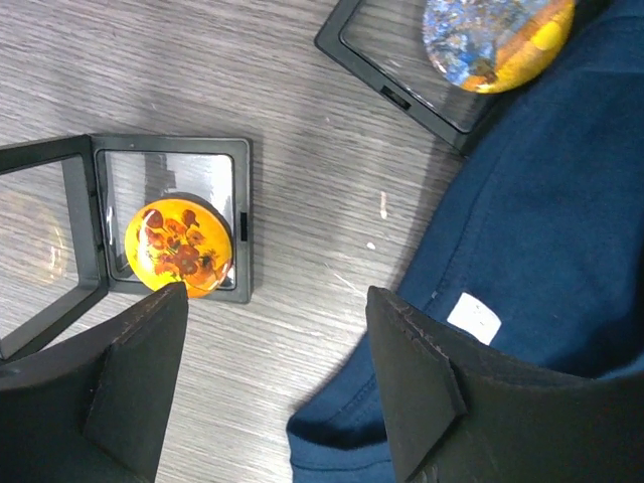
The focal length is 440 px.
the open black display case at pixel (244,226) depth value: 17.4 cm.
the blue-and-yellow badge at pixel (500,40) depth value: 13.9 cm.
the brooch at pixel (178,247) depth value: 16.9 cm.
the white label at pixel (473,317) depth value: 18.0 cm.
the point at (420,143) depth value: 16.6 cm.
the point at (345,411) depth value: 20.3 cm.
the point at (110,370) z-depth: 8.1 cm.
